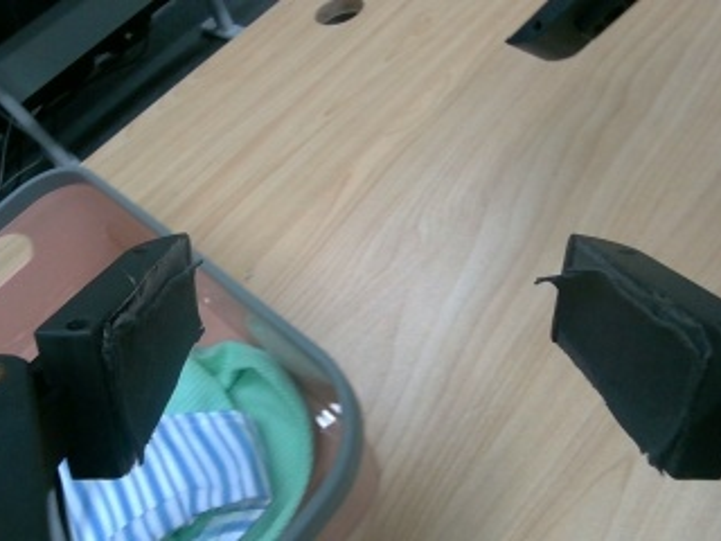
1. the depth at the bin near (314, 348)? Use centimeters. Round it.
18 cm, roughly.
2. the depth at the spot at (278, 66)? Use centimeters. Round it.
46 cm, roughly.
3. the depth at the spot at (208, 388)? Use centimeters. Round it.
26 cm, roughly.
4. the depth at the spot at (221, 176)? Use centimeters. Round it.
39 cm, roughly.
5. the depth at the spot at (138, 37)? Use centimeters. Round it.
202 cm, roughly.
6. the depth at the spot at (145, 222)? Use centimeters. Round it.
25 cm, roughly.
